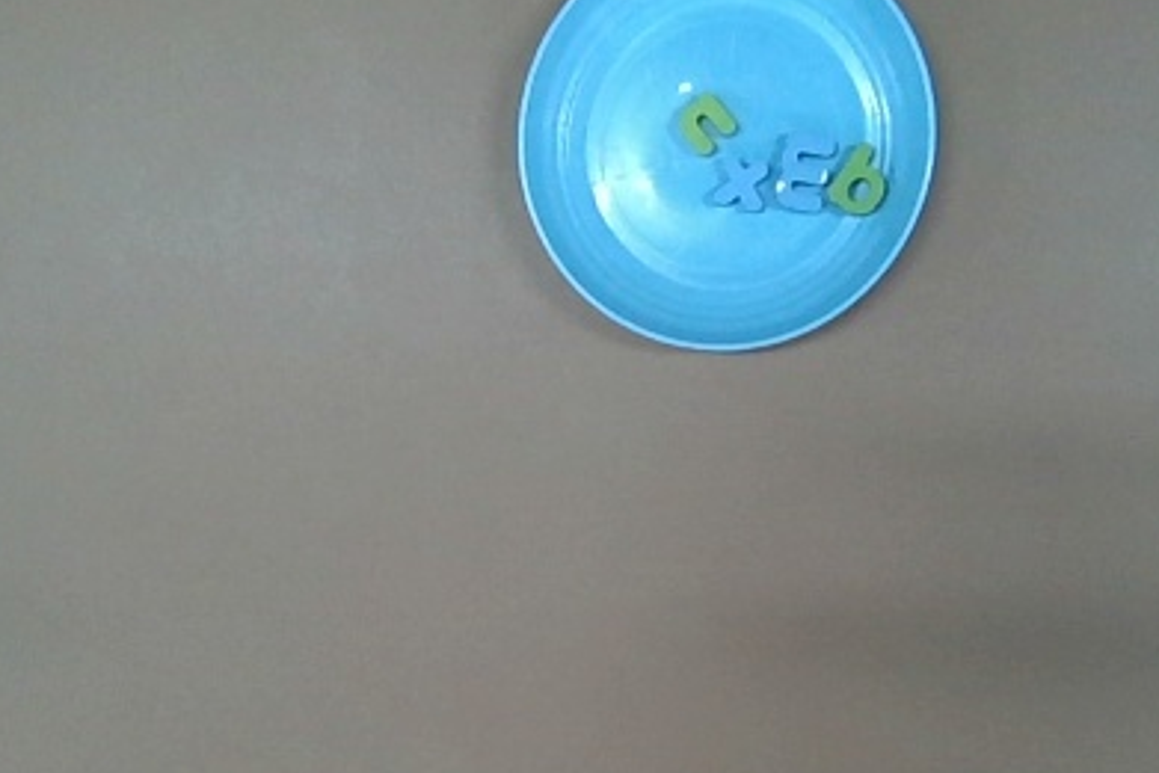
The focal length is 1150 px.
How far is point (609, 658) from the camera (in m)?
0.628
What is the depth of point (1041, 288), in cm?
57.5
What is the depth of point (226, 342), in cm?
61.2
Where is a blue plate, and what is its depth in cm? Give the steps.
Pixel: (724, 119)
Edge pixels: (520, 134), (935, 134)
Size in pixels = 935 - 520 = 415 px
True size ~ 19.9 cm
Depth = focal length * true size / size in pixels = 1150 * 19.9 / 415 = 55.1 cm
